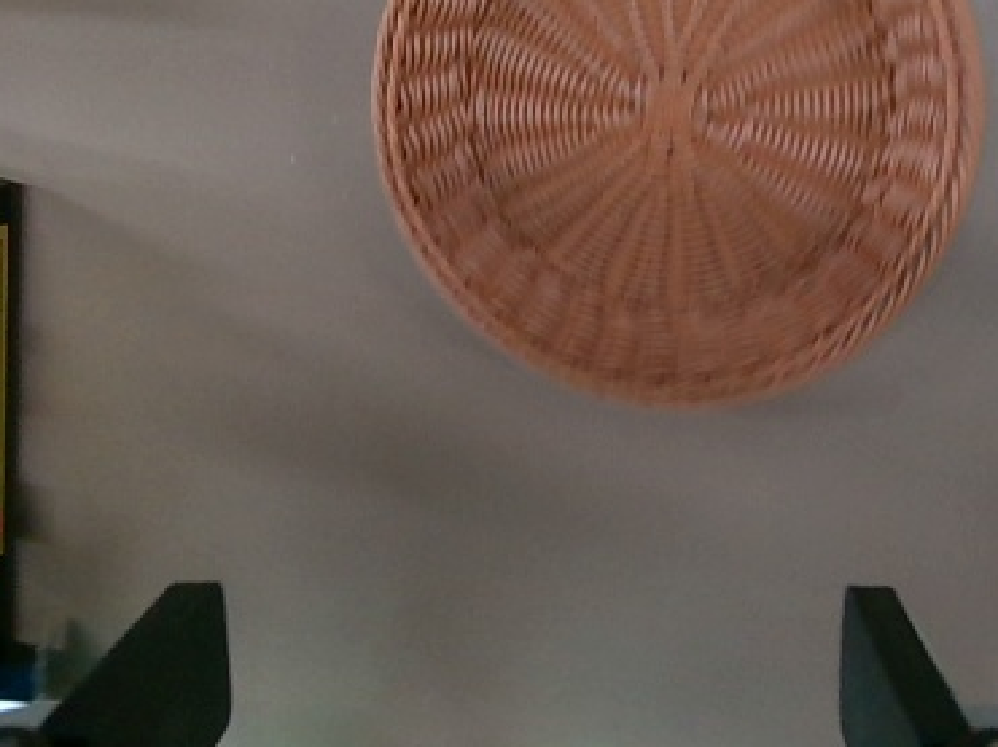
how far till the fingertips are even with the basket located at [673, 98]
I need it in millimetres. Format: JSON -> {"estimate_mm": 391}
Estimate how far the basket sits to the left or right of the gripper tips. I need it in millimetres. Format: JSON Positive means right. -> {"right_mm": 42}
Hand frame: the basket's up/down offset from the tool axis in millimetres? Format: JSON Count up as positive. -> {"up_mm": 75}
